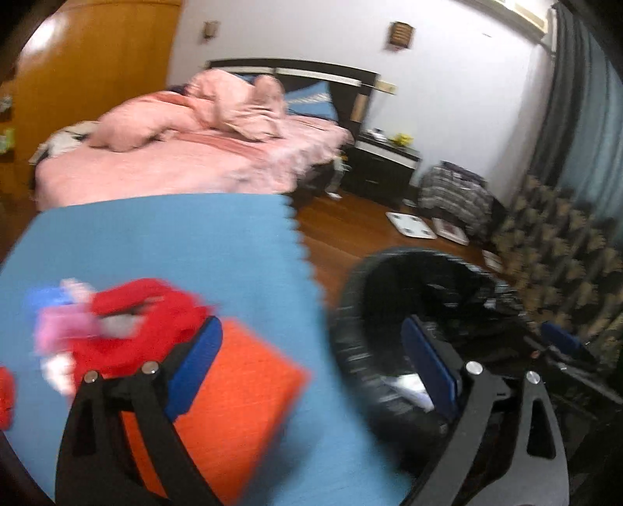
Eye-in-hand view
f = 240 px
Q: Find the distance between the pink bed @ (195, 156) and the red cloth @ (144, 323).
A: 762 millimetres
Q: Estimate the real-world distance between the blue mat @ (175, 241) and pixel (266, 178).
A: 715 millimetres
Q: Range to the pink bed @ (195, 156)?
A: 726 millimetres
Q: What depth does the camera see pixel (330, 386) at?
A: 196 millimetres
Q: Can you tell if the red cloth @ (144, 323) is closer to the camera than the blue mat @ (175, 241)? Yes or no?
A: yes
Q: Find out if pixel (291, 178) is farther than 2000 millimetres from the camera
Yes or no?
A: no
